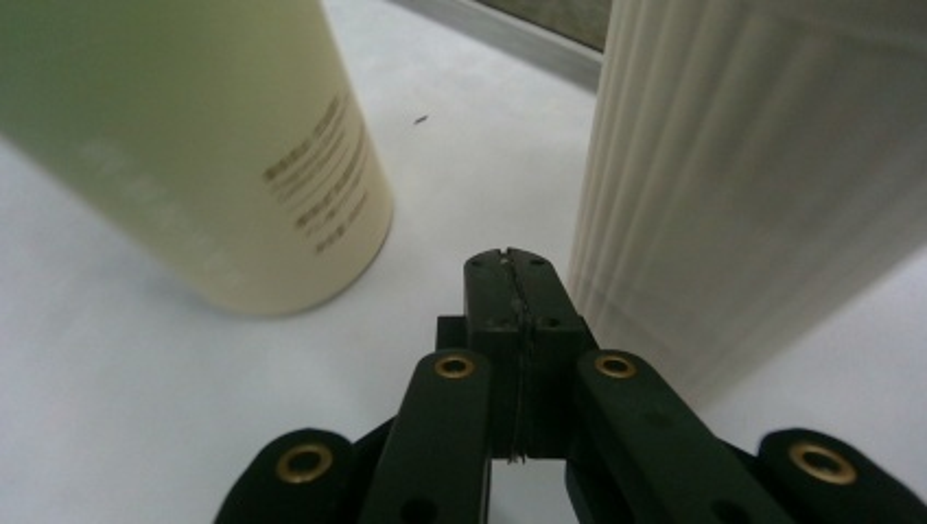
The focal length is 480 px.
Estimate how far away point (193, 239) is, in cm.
11.6
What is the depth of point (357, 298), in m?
0.160
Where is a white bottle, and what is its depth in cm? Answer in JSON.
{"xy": [178, 103], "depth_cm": 8.8}
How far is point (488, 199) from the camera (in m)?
0.175
